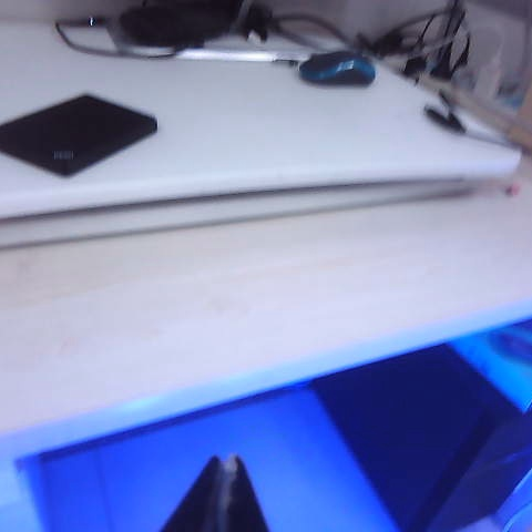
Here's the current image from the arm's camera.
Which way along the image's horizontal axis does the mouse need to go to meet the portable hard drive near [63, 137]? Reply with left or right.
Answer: left
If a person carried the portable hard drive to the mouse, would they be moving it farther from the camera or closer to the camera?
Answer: farther
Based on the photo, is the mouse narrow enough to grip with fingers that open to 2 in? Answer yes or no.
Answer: yes
